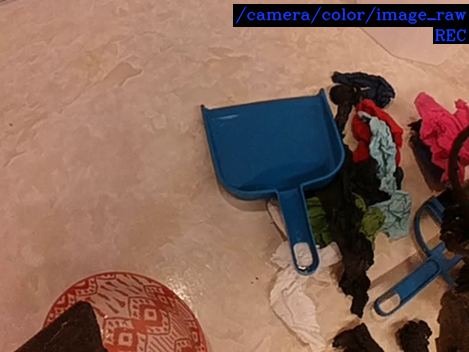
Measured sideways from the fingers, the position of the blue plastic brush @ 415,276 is 5 inches right.
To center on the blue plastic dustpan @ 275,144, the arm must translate right.
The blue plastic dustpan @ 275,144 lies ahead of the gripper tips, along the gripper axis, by 11 inches.
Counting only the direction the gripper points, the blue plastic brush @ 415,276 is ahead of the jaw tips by 7 inches.
